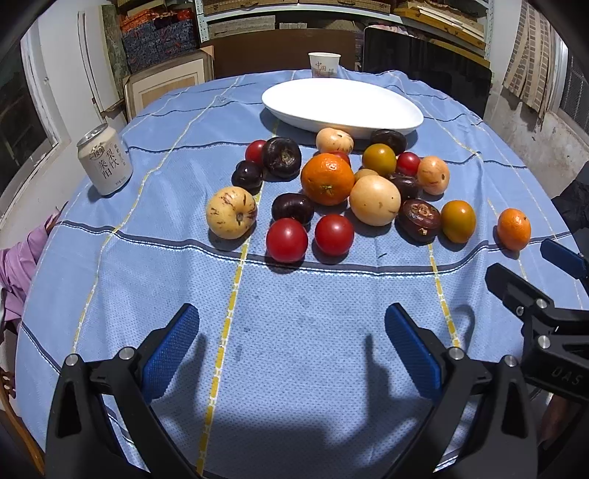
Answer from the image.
**Question:** Looking at this photo, is the empty white oval plate near (342, 107) farther from the camera than the drink can near (104, 164)?
1) No
2) Yes
**Answer:** 2

**Question:** Would you say the paper cup near (324, 65) sits under 29 cm away from the camera?
1) No
2) Yes
**Answer:** 1

**Question:** Which is farther away in this picture, the surface at (465, 248) or the surface at (304, 112)?
1) the surface at (465, 248)
2) the surface at (304, 112)
**Answer:** 2

**Question:** How far from the camera would you say the surface at (213, 371) is?
1) 7.3 cm
2) 12.2 cm
**Answer:** 2

**Question:** Tell me the distance from the viewpoint to the surface at (388, 349).
1) 20.3 cm
2) 12.6 cm
**Answer:** 2

